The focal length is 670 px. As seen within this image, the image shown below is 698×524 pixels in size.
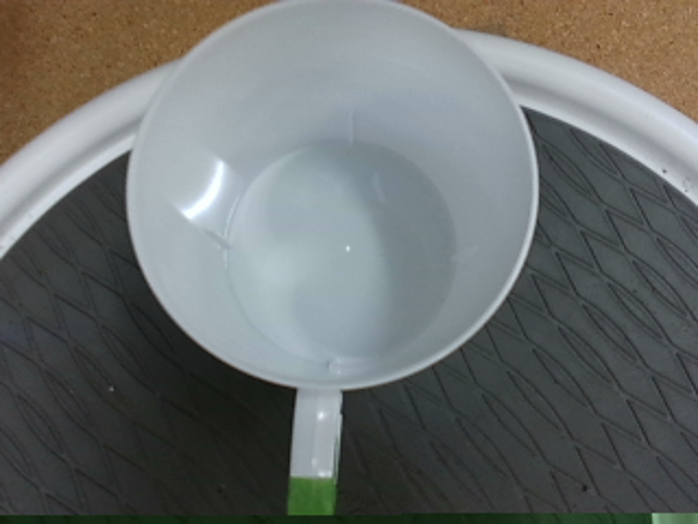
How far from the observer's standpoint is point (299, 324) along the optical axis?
0.602 feet

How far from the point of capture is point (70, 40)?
405mm

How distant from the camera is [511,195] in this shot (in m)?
0.131

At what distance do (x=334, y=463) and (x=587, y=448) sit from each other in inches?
3.79

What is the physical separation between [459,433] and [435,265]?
1.87 inches

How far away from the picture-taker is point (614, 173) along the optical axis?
0.202 metres

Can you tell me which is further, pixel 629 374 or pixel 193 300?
pixel 629 374

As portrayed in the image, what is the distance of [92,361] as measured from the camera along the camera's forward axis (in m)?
0.191

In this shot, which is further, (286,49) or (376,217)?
(376,217)

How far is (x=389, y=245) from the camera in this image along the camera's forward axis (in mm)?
188

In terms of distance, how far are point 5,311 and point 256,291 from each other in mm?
74

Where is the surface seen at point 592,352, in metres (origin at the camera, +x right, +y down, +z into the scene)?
(0.066, 0.026, 0.192)

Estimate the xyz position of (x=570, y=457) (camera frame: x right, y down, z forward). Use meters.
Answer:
(0.058, 0.054, 0.186)

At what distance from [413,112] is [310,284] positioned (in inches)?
2.23

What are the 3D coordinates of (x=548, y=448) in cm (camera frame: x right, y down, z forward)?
(5.2, 5.2, 18.6)

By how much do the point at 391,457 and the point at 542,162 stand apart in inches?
3.85

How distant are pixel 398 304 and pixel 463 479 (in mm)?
51

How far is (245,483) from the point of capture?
18.5 centimetres

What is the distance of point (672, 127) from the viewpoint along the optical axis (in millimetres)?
195

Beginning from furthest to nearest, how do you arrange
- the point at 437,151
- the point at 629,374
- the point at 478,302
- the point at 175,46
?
the point at 175,46 > the point at 629,374 > the point at 437,151 > the point at 478,302

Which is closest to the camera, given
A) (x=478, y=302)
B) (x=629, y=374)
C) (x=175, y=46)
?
(x=478, y=302)

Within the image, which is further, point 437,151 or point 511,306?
point 511,306

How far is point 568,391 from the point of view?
190 millimetres
